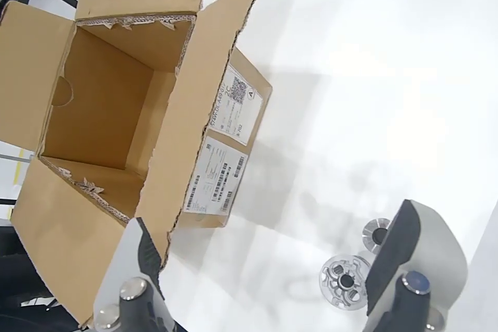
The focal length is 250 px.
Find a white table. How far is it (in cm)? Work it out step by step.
Pixel: (396, 74)
Opposite edges: (257, 135), (491, 213)
Size in the image = √((491 - 257)² + (213 - 135)²) = 247 px
Actual size ≈ 31.5 cm
Depth = focal length · actual size / size in the image = 250 · 31.5 / 247 = 31.9 cm
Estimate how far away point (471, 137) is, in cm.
27.0
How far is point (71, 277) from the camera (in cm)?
28.2
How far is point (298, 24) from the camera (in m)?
0.38
